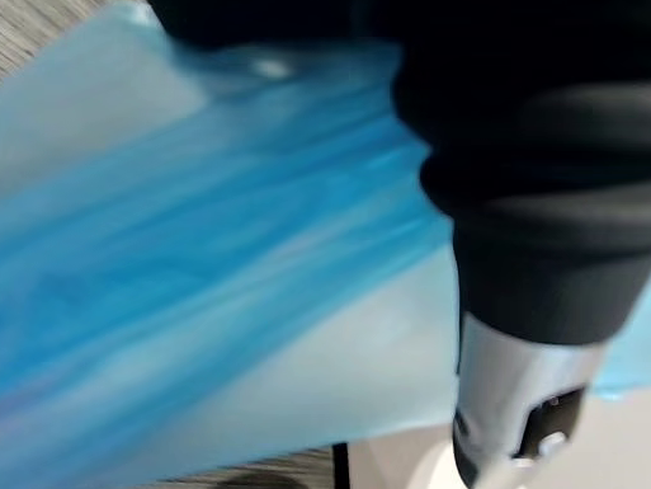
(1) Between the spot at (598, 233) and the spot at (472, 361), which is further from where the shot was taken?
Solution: Of the spot at (472, 361) and the spot at (598, 233), the more remote from the camera is the spot at (472, 361).
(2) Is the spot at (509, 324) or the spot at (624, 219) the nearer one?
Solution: From the camera's viewpoint, the closer of the spot at (509, 324) and the spot at (624, 219) is the spot at (624, 219).
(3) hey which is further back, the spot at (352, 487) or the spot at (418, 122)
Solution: Of the spot at (352, 487) and the spot at (418, 122), the one farther from the camera is the spot at (352, 487).
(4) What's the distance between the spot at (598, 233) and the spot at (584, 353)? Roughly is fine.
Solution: Taking depth into account, the spot at (598, 233) and the spot at (584, 353) are 34 mm apart.
